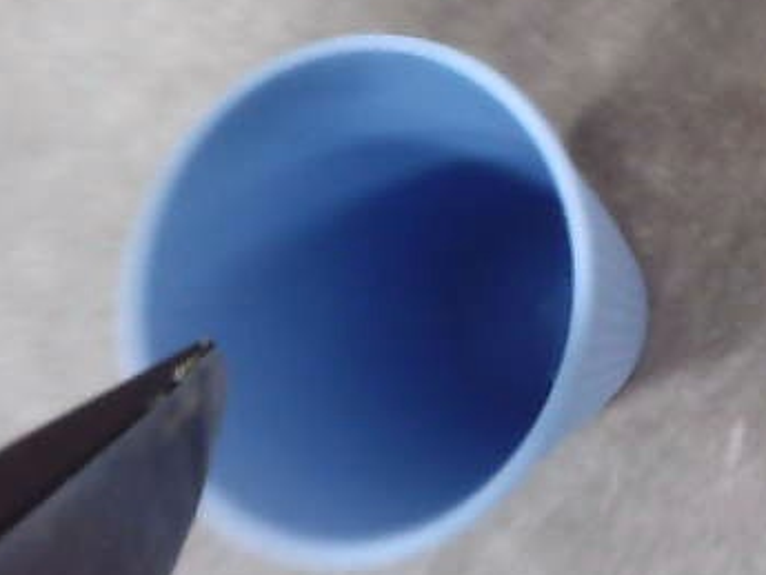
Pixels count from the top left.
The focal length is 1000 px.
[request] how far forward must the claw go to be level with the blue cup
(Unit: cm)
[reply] 10.7 cm or so.
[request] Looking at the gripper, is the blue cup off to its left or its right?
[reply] Going by the photo, left.
